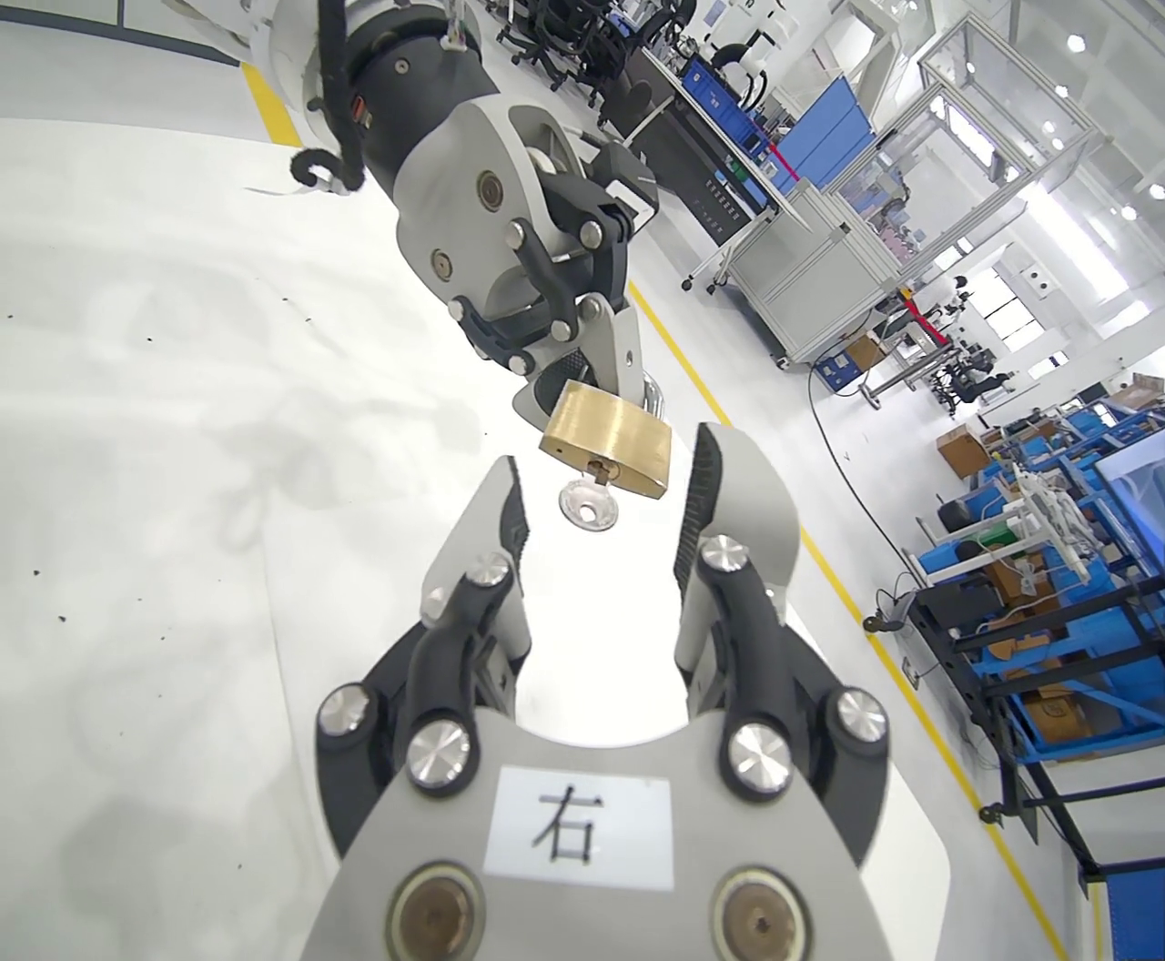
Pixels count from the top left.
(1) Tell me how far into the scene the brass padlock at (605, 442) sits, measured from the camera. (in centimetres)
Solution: 14.7
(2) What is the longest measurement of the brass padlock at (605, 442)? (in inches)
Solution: 1.8
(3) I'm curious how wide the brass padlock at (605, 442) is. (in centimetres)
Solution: 3.1
